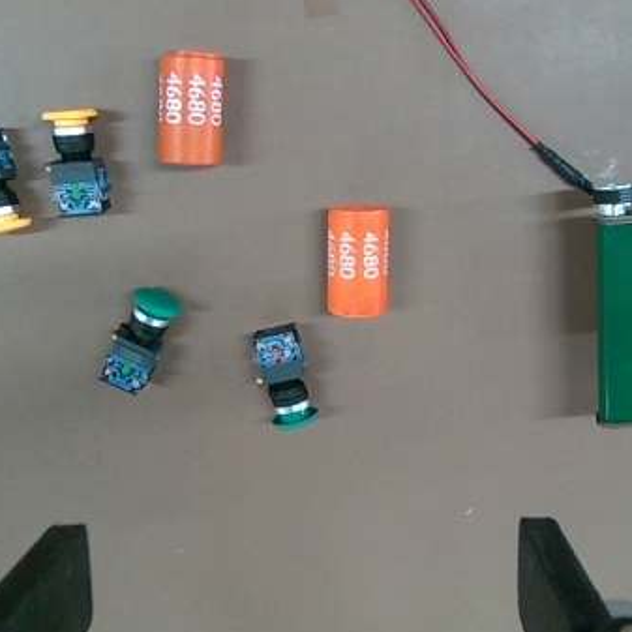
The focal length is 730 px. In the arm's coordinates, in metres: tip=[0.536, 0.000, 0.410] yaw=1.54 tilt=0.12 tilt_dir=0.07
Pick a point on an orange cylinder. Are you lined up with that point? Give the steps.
Orange cylinder: pixel (359, 227)
Going straight down, the gripper lands at: (334, 243)
Gap right in the image ≈ 0.018 m
Gap up in the image ≈ 0.013 m
Image right, in the arm's axes = (cos(yaw), sin(yaw)) = (cos(1.54), sin(1.54)) = (0.031, 1.000)
Image up, in the arm's axes = (-sin(yaw), cos(yaw)) = (-1.000, 0.031)
Move = gap right * image right + gap up * image up = 0.018 * (0.031, 1.000) + 0.013 * (-1.000, 0.031) = (-0.012, 0.018) m
Target = tip + move = (0.536, 0.000) + (-0.012, 0.018) = (0.524, 0.018) m
Length of the move = sqrt((-0.012)^2 + 0.018^2) = 0.022 m
Lined up (within 0.02 m)? 0.022 >= 0.02, so no
